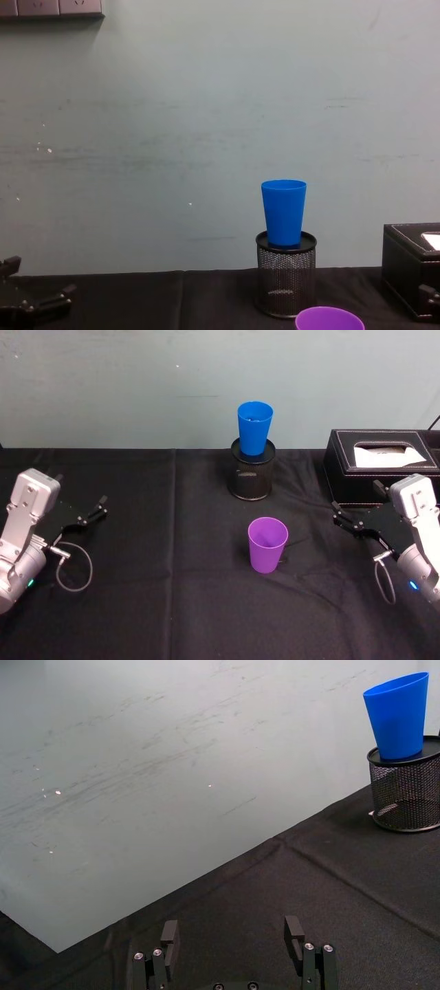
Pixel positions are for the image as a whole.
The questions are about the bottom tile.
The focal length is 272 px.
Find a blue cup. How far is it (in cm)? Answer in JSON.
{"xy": [399, 715], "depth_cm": 29.4}
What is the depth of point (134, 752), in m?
0.62
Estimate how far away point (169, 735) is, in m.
0.63
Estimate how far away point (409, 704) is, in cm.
28.6
